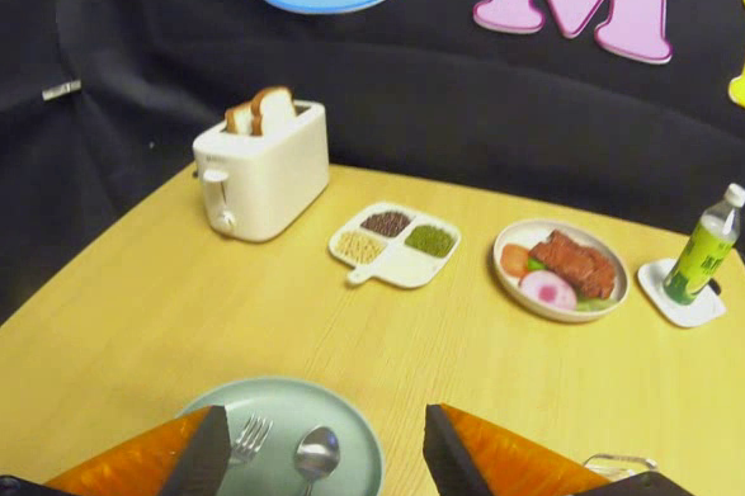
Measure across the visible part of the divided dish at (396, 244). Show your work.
Real size ≈ 17.8 cm
Opposite edges: (330, 242), (455, 248)
Apparent size = √((455 - 330)² + (248 - 242)²) = 125 px
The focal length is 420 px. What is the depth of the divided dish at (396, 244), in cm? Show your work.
Depth = focal length × real size / apparent size = 420 × 17.8 / 125 = 59.8 cm
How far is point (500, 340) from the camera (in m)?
0.442
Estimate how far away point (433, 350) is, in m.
0.437
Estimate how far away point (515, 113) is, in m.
0.659
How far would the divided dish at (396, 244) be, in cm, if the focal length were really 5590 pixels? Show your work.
Depth = focal length × real size / apparent size = 5590 × 17.8 / 125 = 796.0 cm
